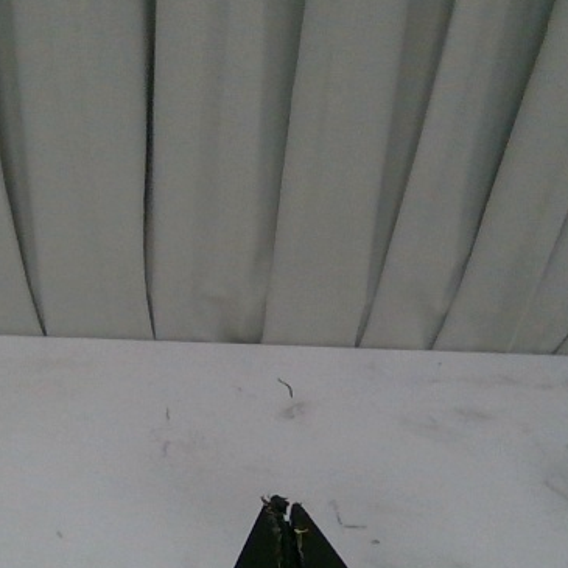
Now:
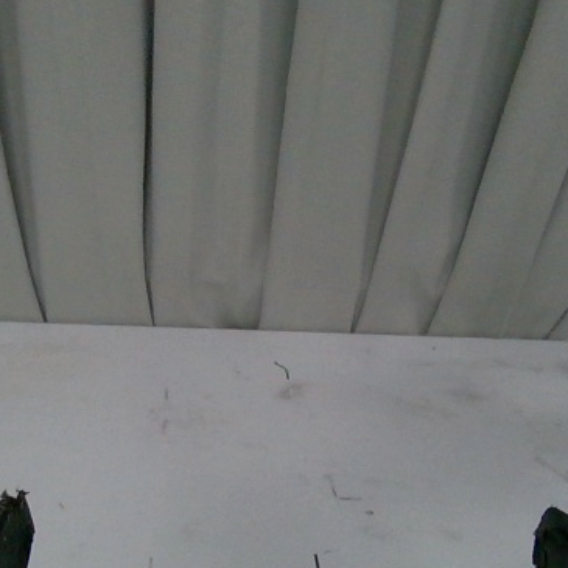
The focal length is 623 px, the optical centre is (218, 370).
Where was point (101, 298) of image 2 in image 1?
[102, 312]
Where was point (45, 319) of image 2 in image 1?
[45, 333]
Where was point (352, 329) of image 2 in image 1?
[357, 343]
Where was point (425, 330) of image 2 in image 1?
[431, 345]
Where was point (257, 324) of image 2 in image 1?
[260, 338]
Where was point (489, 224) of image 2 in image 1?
[498, 240]
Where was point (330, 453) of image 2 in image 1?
[335, 477]
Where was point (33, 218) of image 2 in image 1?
[32, 232]
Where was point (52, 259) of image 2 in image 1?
[51, 273]
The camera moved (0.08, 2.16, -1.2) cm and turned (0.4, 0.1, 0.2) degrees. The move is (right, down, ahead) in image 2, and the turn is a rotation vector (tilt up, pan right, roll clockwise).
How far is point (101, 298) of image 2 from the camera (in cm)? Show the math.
Same point in image 1: (102, 312)
Lens distortion: small
Corrected for the turn = (102, 312) rotated by (-0.4, -0.1, -0.2) degrees = (101, 317)
Parallax in y = 317 - 298 = 19 px
Pixels from centre = 317 - 370 = -53 px
Depth = (focal length × move down - pixels from centre × move ahead) / parallax = (623 × 2.16 - (-53) × (-1.2)) / 19 = (1345.68 - 63.6) / 19 = 1282.08 / 19 = 67.5 cm
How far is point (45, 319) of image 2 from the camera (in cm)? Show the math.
Same point in image 1: (45, 333)
Lens distortion: small
Corrected for the turn = (45, 333) rotated by (-0.4, -0.1, -0.2) degrees = (44, 338)
Parallax in y = 338 - 319 = 19 px
Pixels from centre = 338 - 370 = -32 px
Depth = (focal length × move down - pixels from centre × move ahead) / parallax = (623 × 2.16 - (-32) × (-1.2)) / 19 = (1345.68 - 38.4) / 19 = 1307.28 / 19 = 68.8 cm
